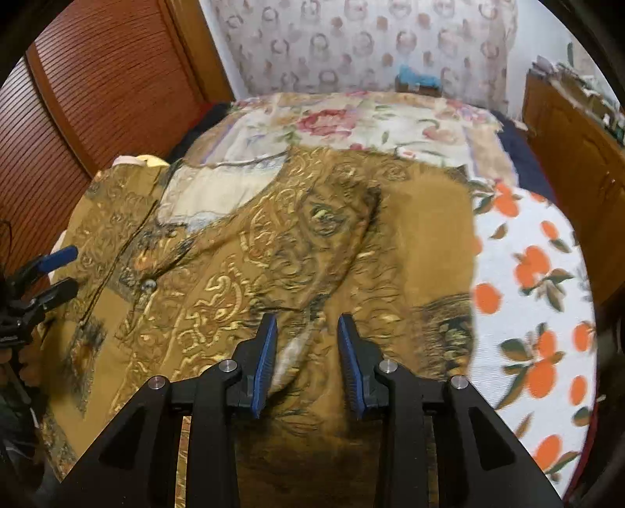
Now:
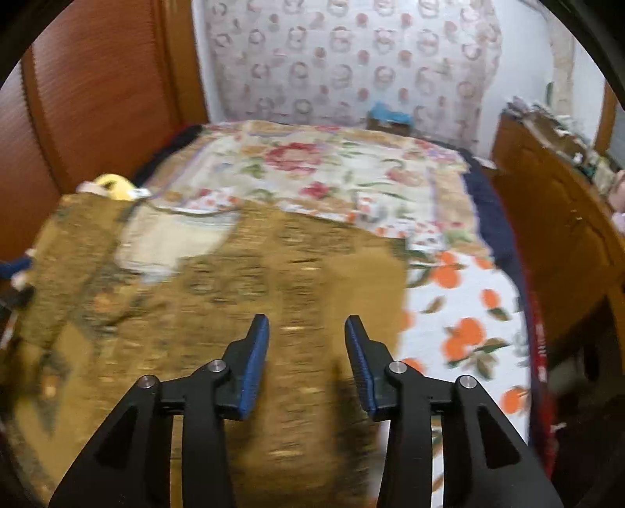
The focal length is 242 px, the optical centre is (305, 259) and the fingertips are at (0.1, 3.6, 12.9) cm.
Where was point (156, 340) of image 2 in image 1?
[203, 286]
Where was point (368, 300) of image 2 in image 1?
[433, 224]
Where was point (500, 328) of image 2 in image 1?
[563, 260]
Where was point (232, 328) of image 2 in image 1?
[292, 261]
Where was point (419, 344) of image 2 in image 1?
[491, 269]
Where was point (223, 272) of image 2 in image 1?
[277, 207]
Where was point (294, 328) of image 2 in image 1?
[364, 254]
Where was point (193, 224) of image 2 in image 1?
[237, 173]
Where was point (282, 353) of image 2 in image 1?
[354, 281]
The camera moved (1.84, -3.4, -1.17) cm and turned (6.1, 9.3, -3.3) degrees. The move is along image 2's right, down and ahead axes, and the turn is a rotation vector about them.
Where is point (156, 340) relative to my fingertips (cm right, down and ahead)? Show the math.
Match in image 1: (203, 286)
Lens distortion: too large to triangulate
Depth ≈ 15.7 cm
Right of the camera ≈ -11.8 cm
Down from the camera ≈ 6.5 cm
Offset = (right, down, depth) - fingertips = (-11.8, 6.5, 15.7) - (0.1, 3.6, 12.9) = (-11.9, 2.9, 2.8) cm
Is that point where the fingertips would close? no
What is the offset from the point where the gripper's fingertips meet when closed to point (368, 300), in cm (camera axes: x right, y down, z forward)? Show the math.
Match in image 1: (433, 224)
Lens distortion: too large to triangulate
Depth ≈ 17.1 cm
Right of the camera ≈ 4.6 cm
Down from the camera ≈ 3.0 cm
Offset = (right, down, depth) - fingertips = (4.6, 3.0, 17.1) - (0.1, 3.6, 12.9) = (4.5, -0.6, 4.2) cm
Is that point where the fingertips would close? no
